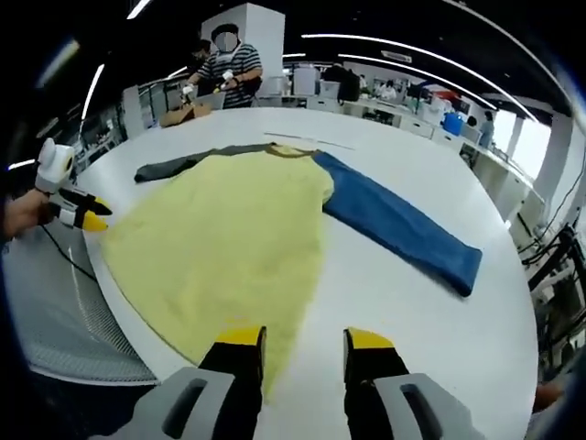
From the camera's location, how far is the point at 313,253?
19.1 cm

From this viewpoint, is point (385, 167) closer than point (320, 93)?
Yes

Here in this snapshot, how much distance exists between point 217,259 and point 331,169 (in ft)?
0.842

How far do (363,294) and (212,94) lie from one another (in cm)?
172.4

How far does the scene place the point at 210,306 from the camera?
0.502 feet

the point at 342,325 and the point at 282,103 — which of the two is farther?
the point at 282,103

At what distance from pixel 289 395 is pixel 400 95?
19.584 ft

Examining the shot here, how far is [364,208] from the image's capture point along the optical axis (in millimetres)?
261

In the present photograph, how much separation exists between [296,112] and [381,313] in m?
1.014

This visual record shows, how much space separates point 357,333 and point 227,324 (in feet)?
0.349

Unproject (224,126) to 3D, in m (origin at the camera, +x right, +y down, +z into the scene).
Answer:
(-0.314, -0.459, 0.662)

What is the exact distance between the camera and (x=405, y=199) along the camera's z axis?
0.297 meters

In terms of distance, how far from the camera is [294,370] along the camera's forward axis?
11.8 centimetres

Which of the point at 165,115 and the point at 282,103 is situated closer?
the point at 165,115

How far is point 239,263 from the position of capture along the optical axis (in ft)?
0.607

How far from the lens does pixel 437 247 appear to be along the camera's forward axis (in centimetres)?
20.6

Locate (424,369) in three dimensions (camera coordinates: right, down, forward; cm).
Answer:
(10.3, 11.1, 10.9)

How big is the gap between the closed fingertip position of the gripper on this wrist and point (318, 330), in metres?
0.025

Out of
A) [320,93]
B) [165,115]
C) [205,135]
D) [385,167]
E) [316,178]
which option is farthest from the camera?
[320,93]

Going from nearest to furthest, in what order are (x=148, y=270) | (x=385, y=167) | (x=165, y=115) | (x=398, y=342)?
(x=398, y=342) → (x=148, y=270) → (x=385, y=167) → (x=165, y=115)

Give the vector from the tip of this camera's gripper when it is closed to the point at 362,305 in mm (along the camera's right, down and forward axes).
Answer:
(42, 4, 29)

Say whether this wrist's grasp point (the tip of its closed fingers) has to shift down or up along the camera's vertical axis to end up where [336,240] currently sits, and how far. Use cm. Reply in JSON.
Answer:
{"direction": "up", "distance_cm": 5.2}

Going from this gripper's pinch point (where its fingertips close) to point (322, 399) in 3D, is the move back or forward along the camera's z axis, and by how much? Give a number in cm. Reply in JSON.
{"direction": "back", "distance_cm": 2.3}

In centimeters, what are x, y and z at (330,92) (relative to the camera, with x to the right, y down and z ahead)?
(37.1, -178.2, 187.8)

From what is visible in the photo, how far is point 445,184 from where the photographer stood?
0.368 meters

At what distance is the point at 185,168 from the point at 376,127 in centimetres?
77.2

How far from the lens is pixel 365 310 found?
153mm
